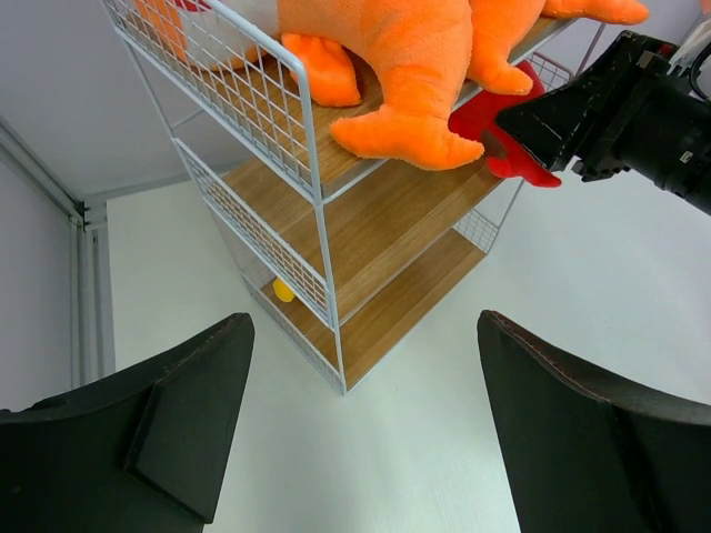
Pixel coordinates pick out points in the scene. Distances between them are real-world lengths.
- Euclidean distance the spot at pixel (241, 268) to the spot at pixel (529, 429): 0.588m
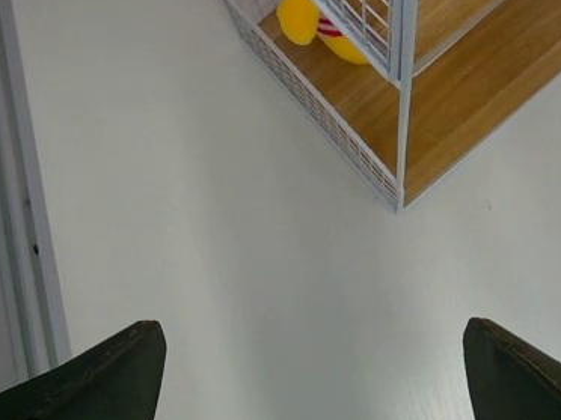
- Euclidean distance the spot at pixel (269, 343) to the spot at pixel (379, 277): 0.099m
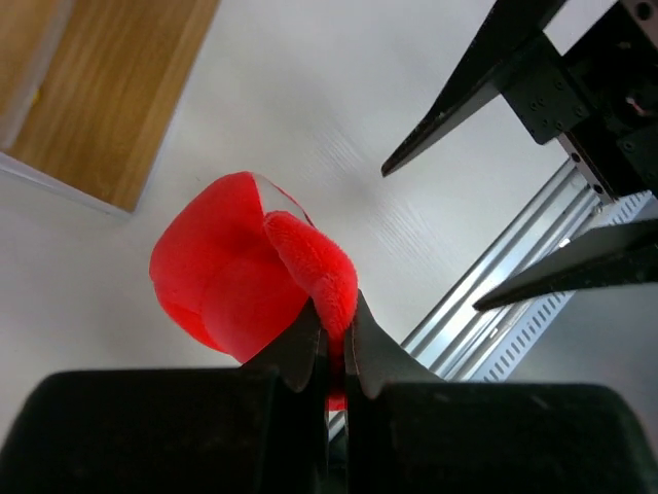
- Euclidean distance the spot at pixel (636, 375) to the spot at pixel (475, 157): 0.384m
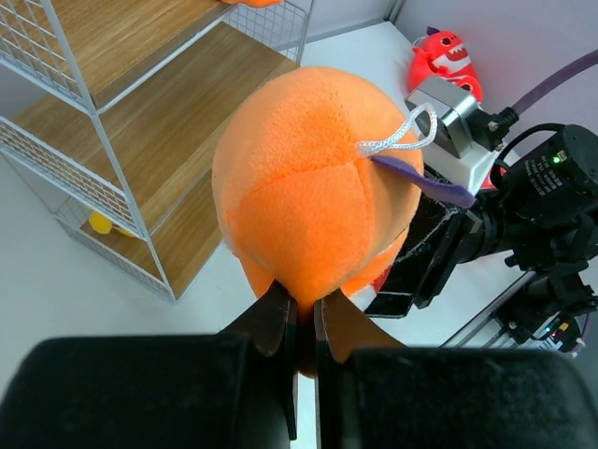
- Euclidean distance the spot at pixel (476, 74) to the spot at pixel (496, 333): 0.624m
